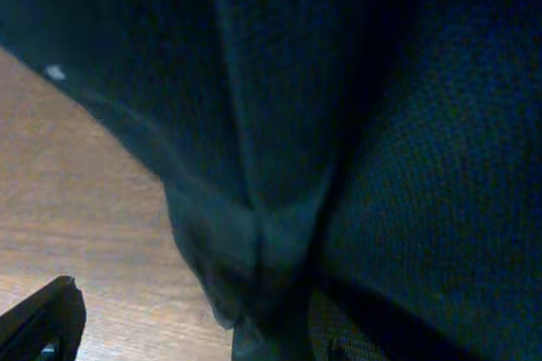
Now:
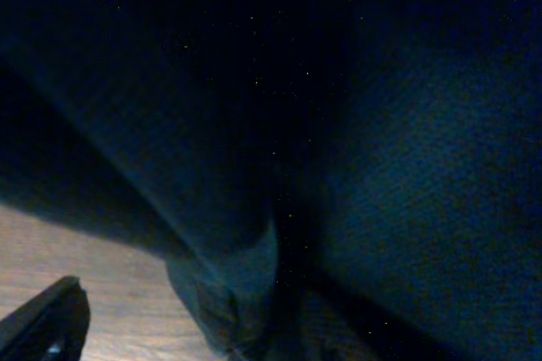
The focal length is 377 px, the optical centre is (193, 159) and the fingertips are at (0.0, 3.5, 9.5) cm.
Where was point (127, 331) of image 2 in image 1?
[142, 278]
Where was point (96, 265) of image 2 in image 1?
[110, 213]
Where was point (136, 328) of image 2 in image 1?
[150, 276]
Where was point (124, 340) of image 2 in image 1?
[138, 287]
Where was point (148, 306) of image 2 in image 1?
[165, 256]
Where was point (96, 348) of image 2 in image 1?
[110, 294]
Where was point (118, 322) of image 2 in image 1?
[133, 268]
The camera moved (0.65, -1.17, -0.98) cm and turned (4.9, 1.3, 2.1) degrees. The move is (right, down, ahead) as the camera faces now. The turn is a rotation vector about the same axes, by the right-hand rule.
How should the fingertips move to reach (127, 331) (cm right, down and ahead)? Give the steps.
Same point in image 1: (142, 278)
Lens distortion: small
With the camera's turn undone = (142, 278) rotated by (-4.9, -1.3, -2.1) degrees = (137, 317)
Parallax in y = 317 − 331 = -14 px
Pixels from centre = 317 − 159 = 158 px
Depth = (focal length × move down − pixels from centre × move ahead) / parallax = (377 × (-1.17) − 158 × (-0.98)) / (-14) = (-441.09 − (-154.84)) / (-14) = -286.25 / (-14) = 20.4 cm
Right of the camera = (x − centre x) × depth / focal length = (127 − 193) × 20.4 / 377 = -3.6 cm
Down from the camera = (y − centre y) × depth / focal length = (331 − 159) × 20.4 / 377 = 9.3 cm
Offset = (right, down, depth) − fingertips = (-3.6, 9.3, 20.4) − (0.0, 3.5, 9.5) = (-3.6, 5.8, 10.9) cm
Is that point where the fingertips would close? no
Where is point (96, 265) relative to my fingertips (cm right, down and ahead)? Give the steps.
Same point in image 1: (110, 213)
Lens distortion: small
With the camera's turn undone = (110, 213) rotated by (-4.9, -1.3, -2.1) degrees = (102, 250)
Parallax in y = 250 − 265 = -15 px
Pixels from centre = 250 − 159 = 91 px
Depth = (focal length × move down − pixels from centre × move ahead) / parallax = (377 × (-1.17) − 91 × (-0.98)) / (-15) = (-441.09 − (-89.18)) / (-15) = -351.91 / (-15) = 23.5 cm
Right of the camera = (x − centre x) × depth / focal length = (96 − 193) × 23.5 / 377 = -6.0 cm
Down from the camera = (y − centre y) × depth / focal length = (265 − 159) × 23.5 / 377 = 6.6 cm
Offset = (right, down, depth) − fingertips = (-6.0, 6.6, 23.5) − (0.0, 3.5, 9.5) = (-6.0, 3.1, 14.0) cm
Is that point where the fingertips would close? no
